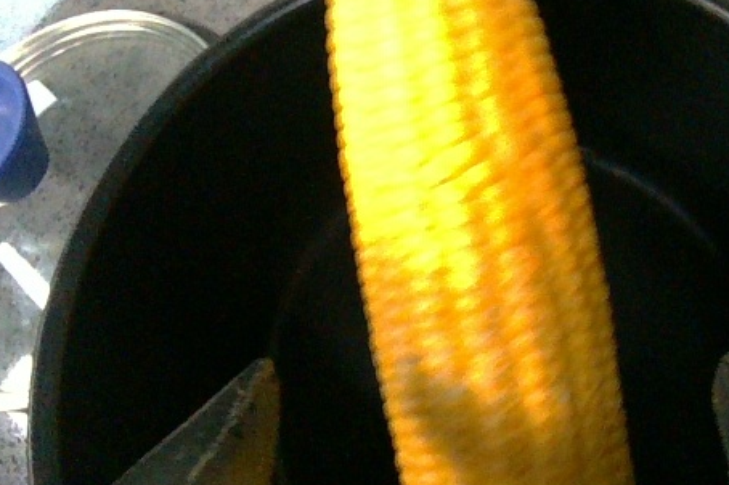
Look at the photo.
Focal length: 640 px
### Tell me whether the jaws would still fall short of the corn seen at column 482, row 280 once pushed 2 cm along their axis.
no

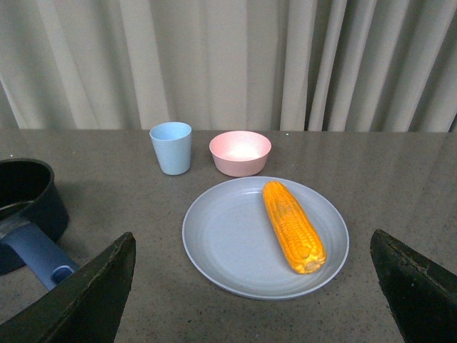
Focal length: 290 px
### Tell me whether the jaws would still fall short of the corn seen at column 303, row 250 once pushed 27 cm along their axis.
no

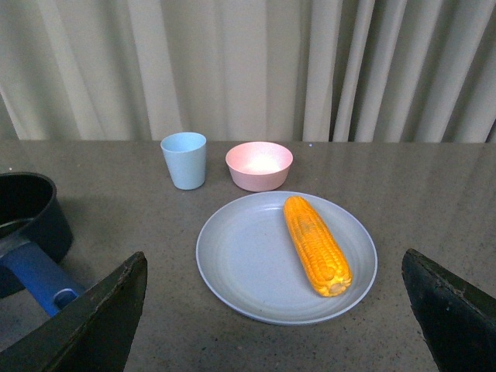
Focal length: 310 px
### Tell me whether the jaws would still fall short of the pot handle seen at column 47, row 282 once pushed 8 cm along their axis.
yes

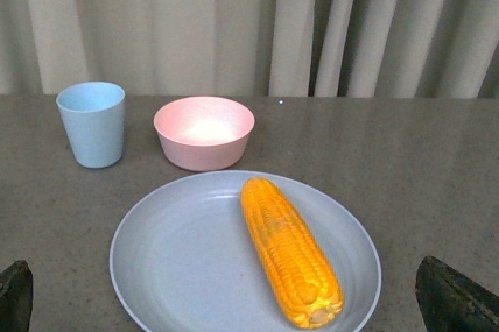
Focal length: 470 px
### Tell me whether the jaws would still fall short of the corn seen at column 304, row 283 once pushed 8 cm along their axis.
yes

